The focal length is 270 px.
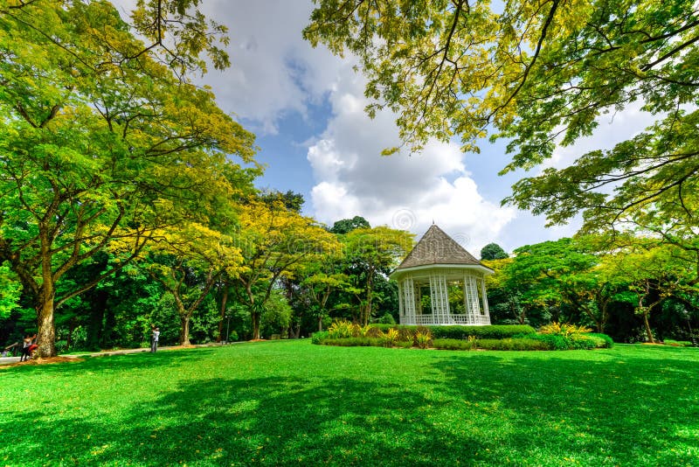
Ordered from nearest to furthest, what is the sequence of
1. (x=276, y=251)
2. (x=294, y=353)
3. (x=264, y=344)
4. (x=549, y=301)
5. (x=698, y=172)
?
(x=698, y=172), (x=294, y=353), (x=264, y=344), (x=276, y=251), (x=549, y=301)

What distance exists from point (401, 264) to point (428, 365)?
10.4m

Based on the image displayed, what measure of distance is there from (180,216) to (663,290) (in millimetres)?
24699

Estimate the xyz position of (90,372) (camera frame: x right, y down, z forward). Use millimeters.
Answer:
(-6786, 3650, 7176)

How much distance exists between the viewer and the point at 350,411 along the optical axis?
4.02 m

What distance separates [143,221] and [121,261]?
5.66 meters

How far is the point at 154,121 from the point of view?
27.6 feet

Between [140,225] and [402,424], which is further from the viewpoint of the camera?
[140,225]

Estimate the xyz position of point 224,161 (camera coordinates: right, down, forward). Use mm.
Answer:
(-4380, -2518, 9570)

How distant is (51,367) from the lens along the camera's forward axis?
8.16 m

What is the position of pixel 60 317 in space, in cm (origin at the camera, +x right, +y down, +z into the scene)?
(-1822, 526, 1728)

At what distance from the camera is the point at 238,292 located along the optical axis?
20.3m

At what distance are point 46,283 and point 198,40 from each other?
1099cm

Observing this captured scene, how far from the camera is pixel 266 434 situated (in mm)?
3305

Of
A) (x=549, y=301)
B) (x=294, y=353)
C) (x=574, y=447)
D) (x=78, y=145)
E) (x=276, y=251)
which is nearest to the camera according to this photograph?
(x=574, y=447)

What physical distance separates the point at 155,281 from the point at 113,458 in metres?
17.5

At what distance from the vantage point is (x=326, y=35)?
415 centimetres

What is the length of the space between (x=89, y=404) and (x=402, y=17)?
7.87m

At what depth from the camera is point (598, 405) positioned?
4.31 meters

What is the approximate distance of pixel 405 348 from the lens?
12.0 m

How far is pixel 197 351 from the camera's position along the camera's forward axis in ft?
40.3

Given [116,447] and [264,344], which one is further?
[264,344]

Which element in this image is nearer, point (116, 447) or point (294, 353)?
point (116, 447)
